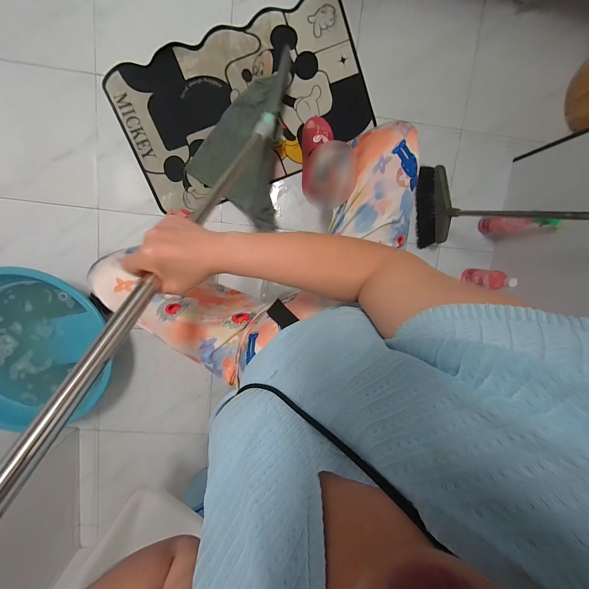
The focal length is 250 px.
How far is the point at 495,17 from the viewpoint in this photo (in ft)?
3.029

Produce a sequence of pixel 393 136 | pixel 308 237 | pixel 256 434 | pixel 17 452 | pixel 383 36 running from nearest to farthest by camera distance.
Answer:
pixel 17 452
pixel 256 434
pixel 308 237
pixel 393 136
pixel 383 36

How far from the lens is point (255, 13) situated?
2.667ft

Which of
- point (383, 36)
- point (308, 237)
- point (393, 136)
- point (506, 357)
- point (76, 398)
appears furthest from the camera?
point (383, 36)

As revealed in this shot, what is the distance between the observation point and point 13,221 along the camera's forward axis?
815mm

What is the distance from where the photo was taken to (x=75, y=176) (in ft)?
2.689

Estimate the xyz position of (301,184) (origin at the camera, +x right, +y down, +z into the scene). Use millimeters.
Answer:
(24, -385, 888)

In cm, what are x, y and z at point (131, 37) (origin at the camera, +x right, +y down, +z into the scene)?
(-49.9, -78.8, 77.8)

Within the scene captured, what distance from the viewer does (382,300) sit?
0.267 m

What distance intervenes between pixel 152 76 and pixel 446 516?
1.182 metres

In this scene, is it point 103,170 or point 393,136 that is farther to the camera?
point 103,170

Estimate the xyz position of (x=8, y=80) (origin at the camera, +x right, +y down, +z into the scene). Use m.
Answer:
(-0.874, -0.655, 0.778)

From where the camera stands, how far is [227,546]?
0.209 m

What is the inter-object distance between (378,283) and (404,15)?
4.010 ft

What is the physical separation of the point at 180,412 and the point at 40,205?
0.839 meters

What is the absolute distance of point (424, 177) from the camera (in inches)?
35.13

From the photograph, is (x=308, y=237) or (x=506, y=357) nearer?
(x=506, y=357)

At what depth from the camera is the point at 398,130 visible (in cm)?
41.9

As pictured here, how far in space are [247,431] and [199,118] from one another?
0.955 m

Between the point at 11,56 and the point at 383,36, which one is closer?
the point at 11,56

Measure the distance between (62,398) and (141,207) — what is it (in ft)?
2.665

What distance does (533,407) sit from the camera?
0.446 ft

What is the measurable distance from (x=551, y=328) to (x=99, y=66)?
4.039ft
